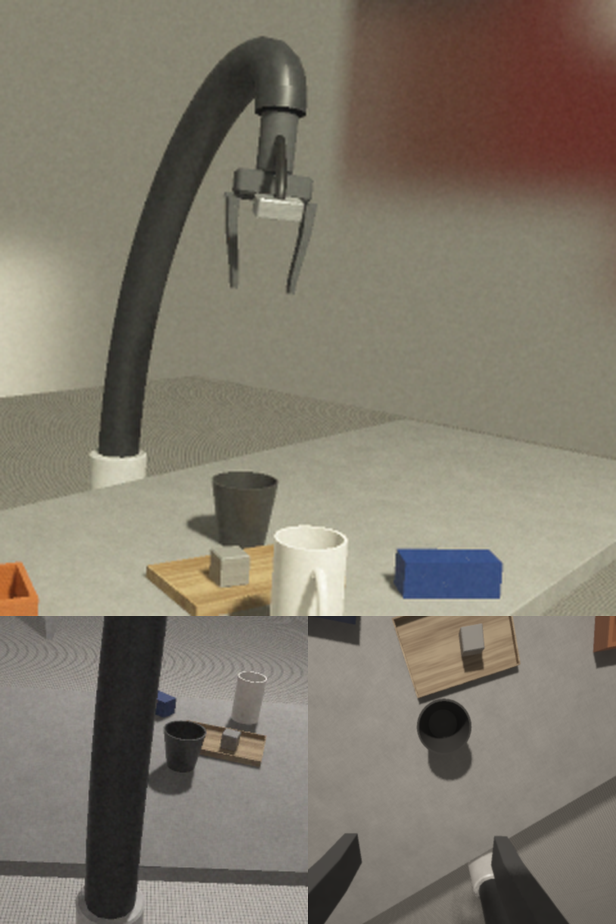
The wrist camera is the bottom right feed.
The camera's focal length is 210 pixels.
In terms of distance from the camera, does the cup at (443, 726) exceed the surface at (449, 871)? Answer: no
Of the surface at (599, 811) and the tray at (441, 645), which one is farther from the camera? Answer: the surface at (599, 811)
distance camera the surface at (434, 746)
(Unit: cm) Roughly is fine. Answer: roughly 34cm
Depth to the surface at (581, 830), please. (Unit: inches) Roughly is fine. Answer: roughly 57in
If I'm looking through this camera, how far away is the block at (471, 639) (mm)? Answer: roughly 326mm
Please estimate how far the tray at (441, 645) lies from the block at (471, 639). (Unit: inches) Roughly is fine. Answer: roughly 2in
